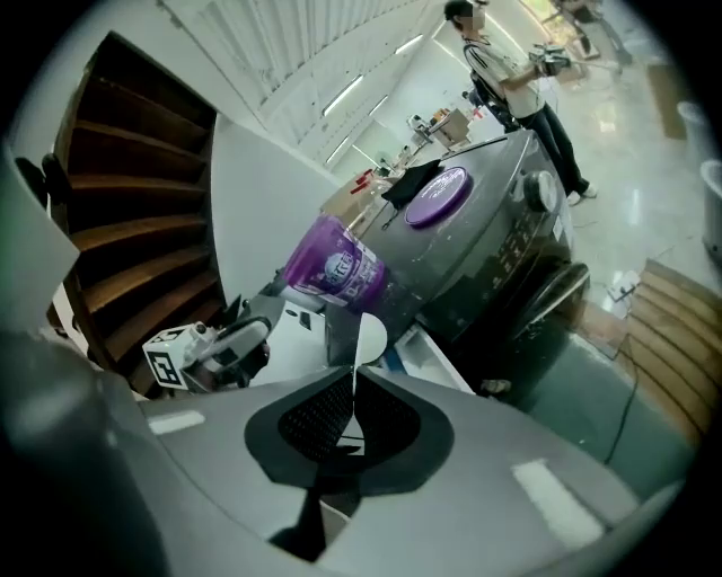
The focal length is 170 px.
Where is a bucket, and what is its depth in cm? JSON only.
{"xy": [329, 265], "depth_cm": 28.6}
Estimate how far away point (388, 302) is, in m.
0.27
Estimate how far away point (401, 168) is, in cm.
516.1
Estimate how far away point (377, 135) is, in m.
4.60
